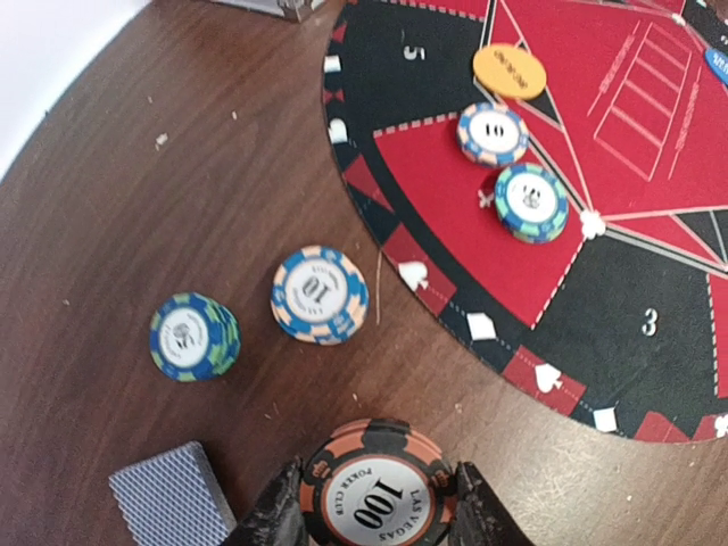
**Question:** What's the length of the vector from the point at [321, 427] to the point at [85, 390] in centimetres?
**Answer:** Around 15.3 centimeters.

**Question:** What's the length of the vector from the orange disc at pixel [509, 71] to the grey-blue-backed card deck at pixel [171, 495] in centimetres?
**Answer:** Around 31.2 centimeters.

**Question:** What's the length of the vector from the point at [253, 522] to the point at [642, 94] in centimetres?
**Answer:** Around 31.8 centimeters.

